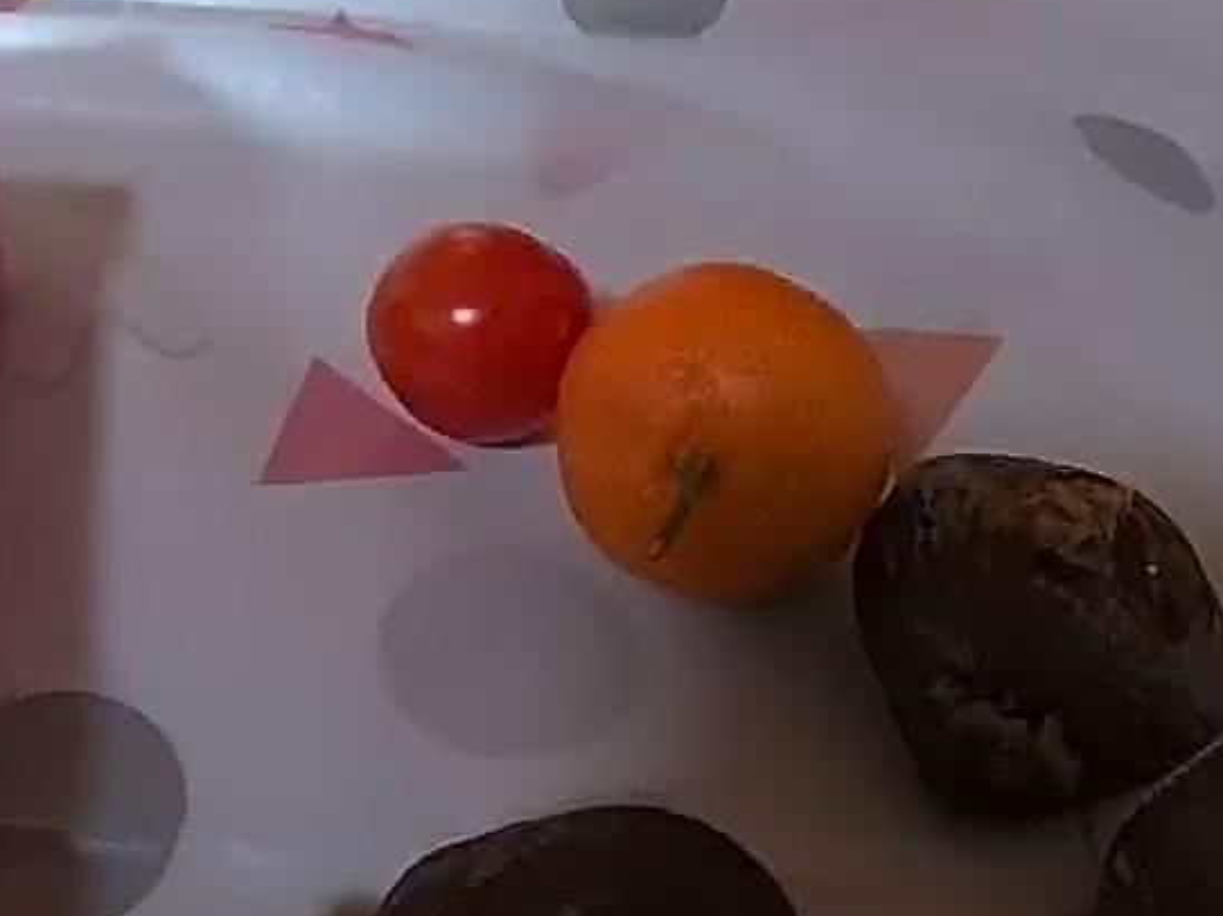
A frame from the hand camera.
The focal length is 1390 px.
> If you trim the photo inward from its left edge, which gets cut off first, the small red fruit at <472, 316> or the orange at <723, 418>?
The small red fruit
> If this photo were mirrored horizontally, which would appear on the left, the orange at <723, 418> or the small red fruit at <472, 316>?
The orange
